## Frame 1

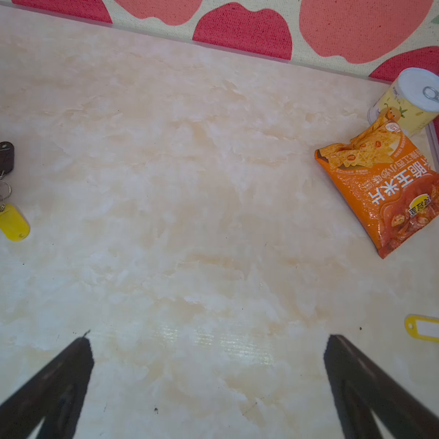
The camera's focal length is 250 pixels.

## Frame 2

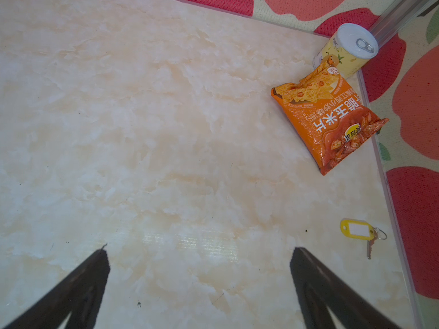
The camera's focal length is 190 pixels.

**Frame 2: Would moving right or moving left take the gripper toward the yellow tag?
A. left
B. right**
B

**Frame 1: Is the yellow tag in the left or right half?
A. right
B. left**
A

